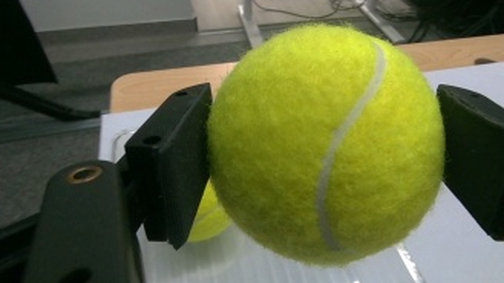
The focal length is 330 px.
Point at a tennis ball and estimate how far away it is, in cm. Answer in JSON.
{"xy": [325, 149], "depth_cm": 7.8}
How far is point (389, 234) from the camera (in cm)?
8.8
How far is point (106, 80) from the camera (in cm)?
141.6
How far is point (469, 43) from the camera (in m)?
0.582
